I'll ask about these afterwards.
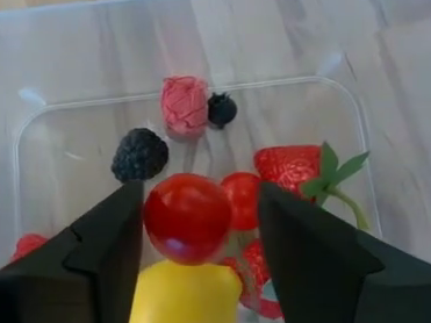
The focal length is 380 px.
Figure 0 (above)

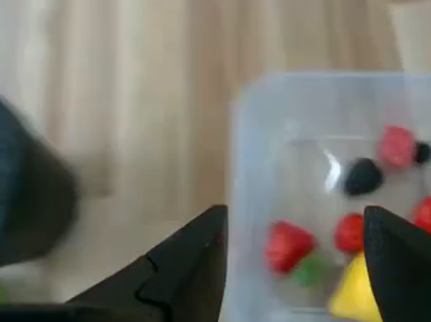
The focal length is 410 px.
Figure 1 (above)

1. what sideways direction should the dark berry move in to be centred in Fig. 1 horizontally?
left
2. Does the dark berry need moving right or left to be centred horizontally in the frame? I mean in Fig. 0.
right
